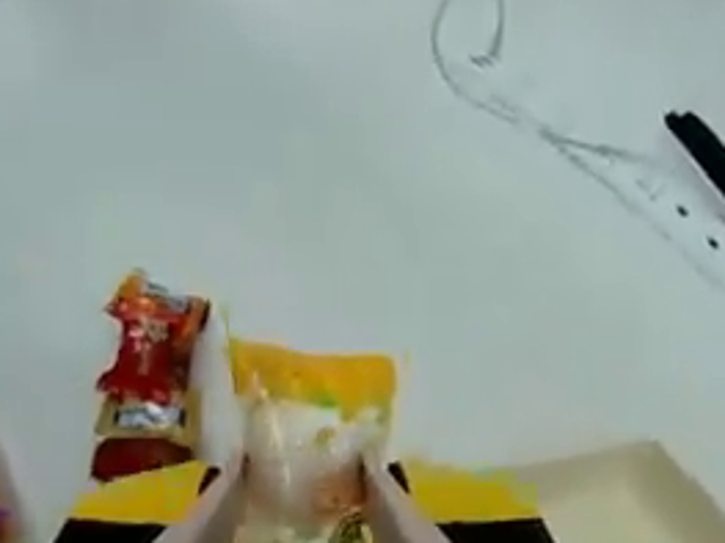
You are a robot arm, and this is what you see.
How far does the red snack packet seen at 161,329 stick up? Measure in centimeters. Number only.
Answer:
5.0
